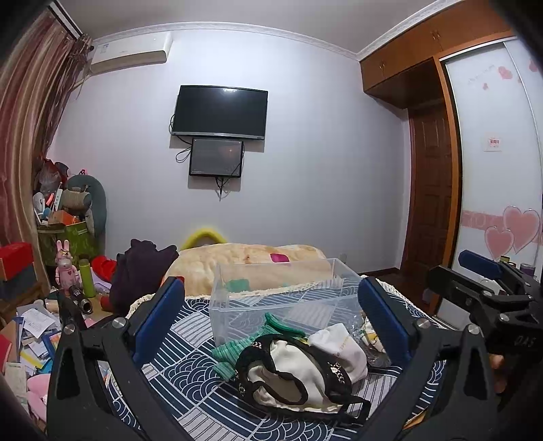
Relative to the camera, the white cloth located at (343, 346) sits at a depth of 0.2 meters.
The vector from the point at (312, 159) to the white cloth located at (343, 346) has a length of 1.7 meters.
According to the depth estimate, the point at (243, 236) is 1.7 meters from the camera.
